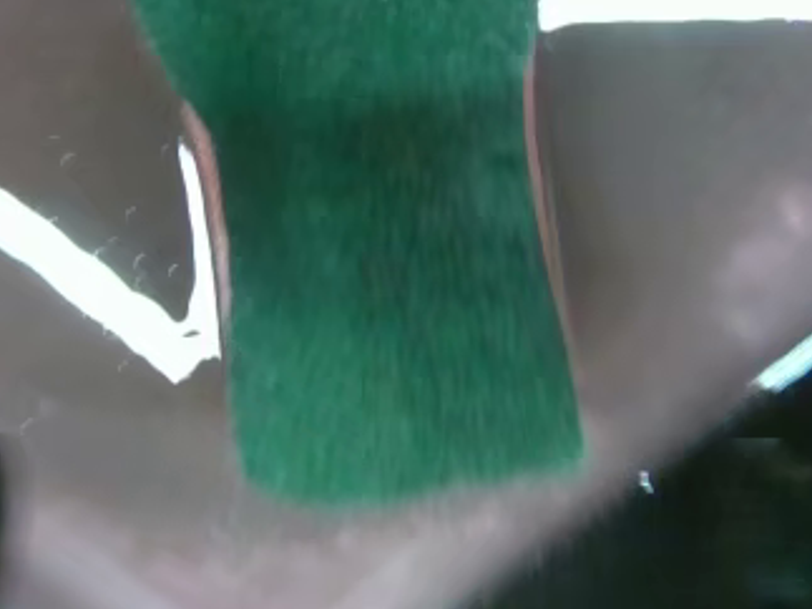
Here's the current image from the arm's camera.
Q1. need to line up on the green sponge, how much each way
Give it in m. Positive means right and down.
A1. +0.001, -0.024

Q2. Along the approach direction, how far is the green sponge past the fingertips, in m?
A2. 0.029

